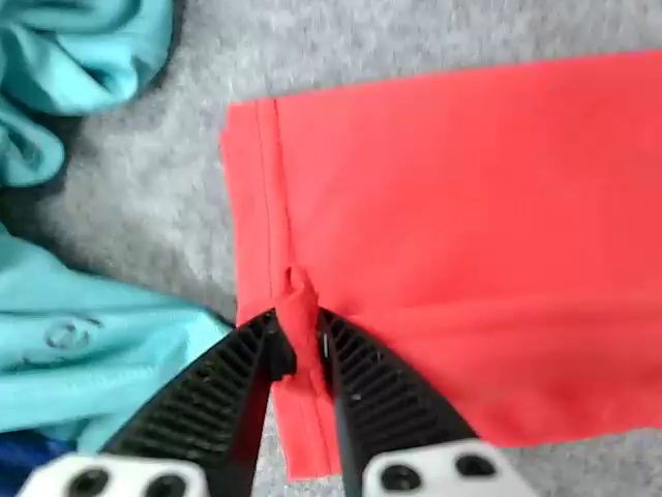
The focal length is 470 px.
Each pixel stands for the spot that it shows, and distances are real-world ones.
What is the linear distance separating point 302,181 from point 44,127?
10.6 centimetres

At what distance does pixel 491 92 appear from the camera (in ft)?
0.58

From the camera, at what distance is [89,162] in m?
0.19

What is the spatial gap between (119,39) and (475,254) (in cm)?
15.2

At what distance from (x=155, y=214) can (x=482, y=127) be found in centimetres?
13.2

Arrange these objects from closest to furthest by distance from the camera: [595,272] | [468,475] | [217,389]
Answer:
[468,475] → [217,389] → [595,272]

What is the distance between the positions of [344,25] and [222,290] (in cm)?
11.4

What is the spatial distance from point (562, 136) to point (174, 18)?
0.15 metres

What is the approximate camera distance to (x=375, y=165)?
17.8cm

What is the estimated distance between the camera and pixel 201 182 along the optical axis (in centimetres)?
18.7

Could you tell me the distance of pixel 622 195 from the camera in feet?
0.56

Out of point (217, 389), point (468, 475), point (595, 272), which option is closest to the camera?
point (468, 475)

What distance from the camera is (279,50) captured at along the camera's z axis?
18.2 cm

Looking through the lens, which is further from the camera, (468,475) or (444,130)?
(444,130)

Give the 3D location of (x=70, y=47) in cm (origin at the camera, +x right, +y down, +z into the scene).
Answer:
(-9.0, -7.1, 17.2)

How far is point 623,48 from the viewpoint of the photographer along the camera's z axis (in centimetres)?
17.6

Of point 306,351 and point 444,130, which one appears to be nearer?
point 306,351

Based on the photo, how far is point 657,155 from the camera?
6.66 inches

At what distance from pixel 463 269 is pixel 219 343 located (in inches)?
3.98

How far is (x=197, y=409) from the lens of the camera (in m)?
0.09

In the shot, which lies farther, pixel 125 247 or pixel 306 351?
pixel 125 247

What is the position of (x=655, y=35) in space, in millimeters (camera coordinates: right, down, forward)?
(125, -76, 173)

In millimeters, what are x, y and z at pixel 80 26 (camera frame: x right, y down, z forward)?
(-85, -77, 169)
